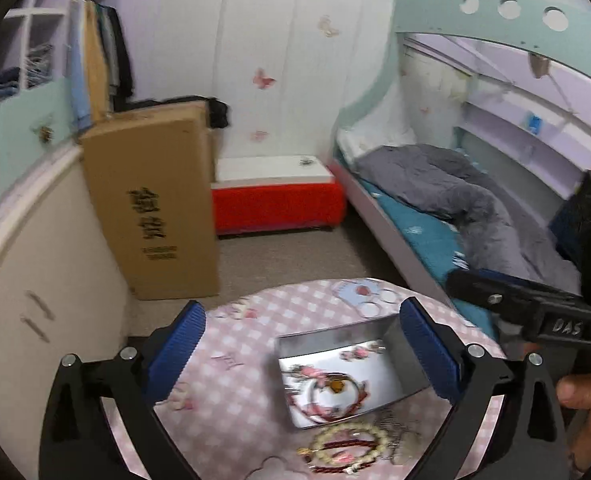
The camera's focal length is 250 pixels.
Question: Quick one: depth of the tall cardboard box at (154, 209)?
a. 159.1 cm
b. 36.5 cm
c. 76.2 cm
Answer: c.

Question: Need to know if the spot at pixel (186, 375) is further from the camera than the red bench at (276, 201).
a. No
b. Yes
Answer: a.

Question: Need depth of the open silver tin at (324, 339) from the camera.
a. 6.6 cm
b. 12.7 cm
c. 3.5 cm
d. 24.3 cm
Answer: d.

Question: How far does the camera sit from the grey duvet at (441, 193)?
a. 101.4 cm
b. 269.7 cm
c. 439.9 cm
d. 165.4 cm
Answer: a.

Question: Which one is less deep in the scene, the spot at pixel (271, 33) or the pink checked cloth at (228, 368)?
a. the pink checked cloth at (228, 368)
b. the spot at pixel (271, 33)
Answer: a.

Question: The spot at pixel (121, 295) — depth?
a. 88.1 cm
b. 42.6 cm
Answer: a.

